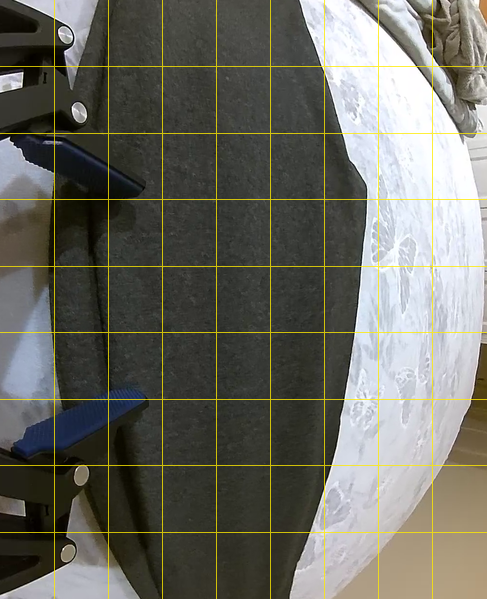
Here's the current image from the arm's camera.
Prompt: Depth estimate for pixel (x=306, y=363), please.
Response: 19.1 centimeters

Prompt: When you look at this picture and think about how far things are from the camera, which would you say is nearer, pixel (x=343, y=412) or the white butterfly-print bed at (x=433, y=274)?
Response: Pixel (x=343, y=412)

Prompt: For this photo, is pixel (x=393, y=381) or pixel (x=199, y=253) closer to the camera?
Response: Pixel (x=199, y=253)

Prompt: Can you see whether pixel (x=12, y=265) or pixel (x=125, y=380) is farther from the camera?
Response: Pixel (x=125, y=380)

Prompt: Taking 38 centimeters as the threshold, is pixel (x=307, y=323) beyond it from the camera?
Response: No

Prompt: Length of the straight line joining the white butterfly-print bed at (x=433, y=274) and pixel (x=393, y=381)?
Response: 21.4 centimeters

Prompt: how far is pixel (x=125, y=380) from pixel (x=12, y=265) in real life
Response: 7.1 centimeters

